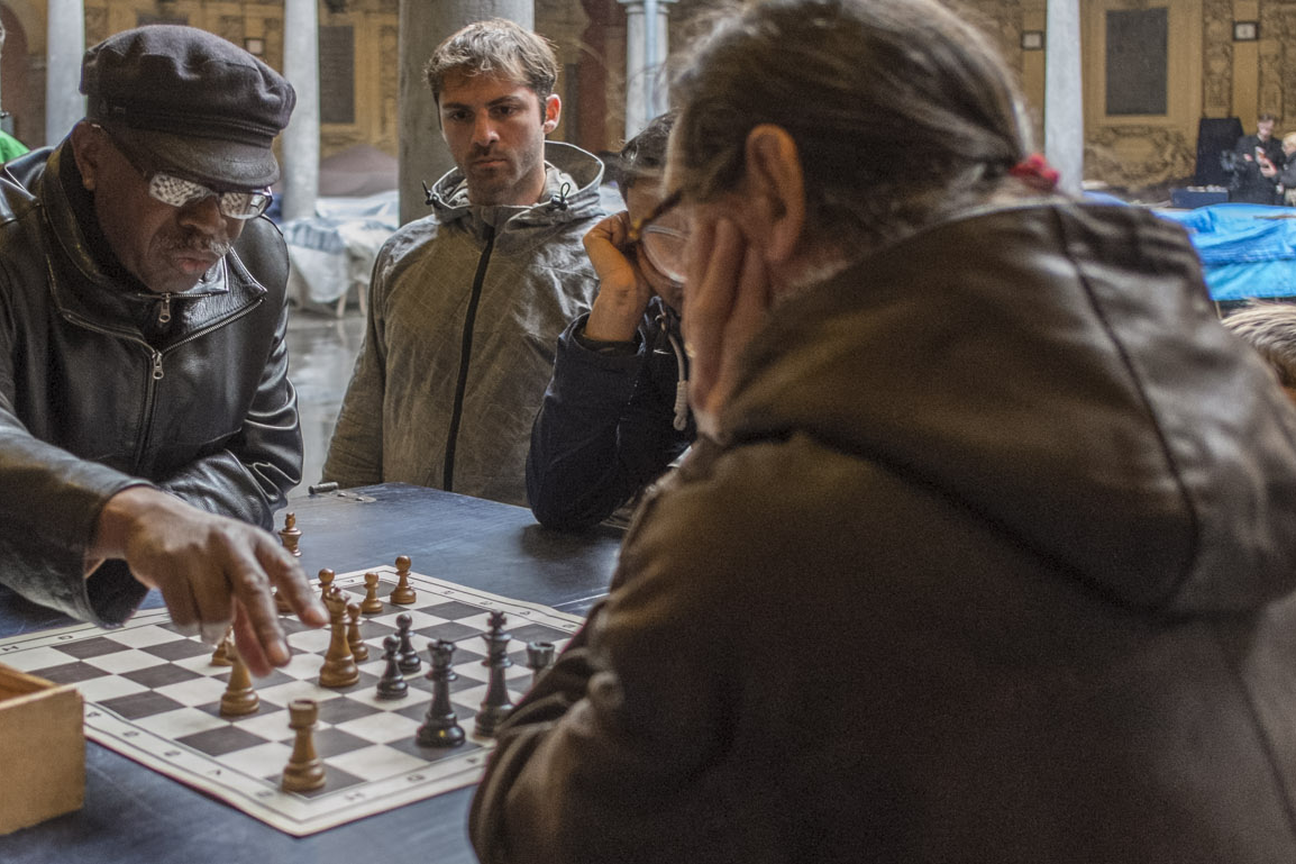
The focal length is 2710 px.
Query: Give the depth of the black flat cap at (189, 103) relative to the camera. Use metres.
Result: Depth: 2.88 meters.
Query: Next: the wooden chess box at (1, 742) or the jacket hood at (1058, 401), which is closer to the camera?
Result: The jacket hood is the nearer one.
Query: How do the black and white chessboard at (253, 748) and the eyeglasses at (199, 192) compare, which is closer to the camera?
Result: The black and white chessboard, by the look of it.
Query: Can u tell how long the eyeglasses at (199, 192) is
Use metres.
Result: 0.13 meters.
